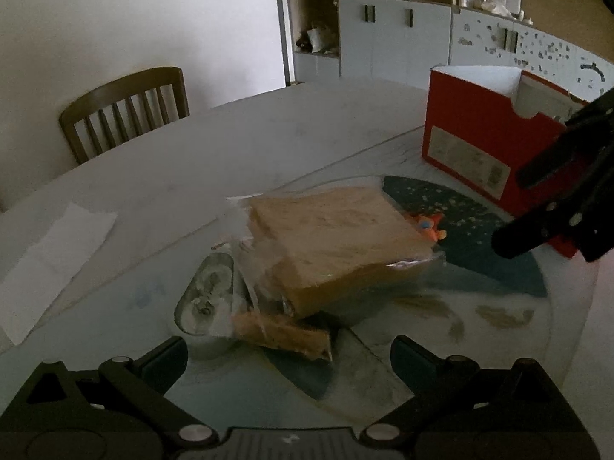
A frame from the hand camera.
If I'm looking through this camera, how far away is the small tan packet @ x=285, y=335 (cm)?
Approx. 16.9 cm
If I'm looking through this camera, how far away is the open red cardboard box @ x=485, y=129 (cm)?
Approx. 23.7 cm
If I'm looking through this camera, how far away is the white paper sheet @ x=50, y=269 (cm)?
Approx. 24.8 cm
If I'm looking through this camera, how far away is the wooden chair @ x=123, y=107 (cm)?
Approx. 89.8 cm
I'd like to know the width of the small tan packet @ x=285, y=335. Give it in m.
Approx. 0.020 m
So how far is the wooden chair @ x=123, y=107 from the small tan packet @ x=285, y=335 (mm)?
Approx. 1094 mm
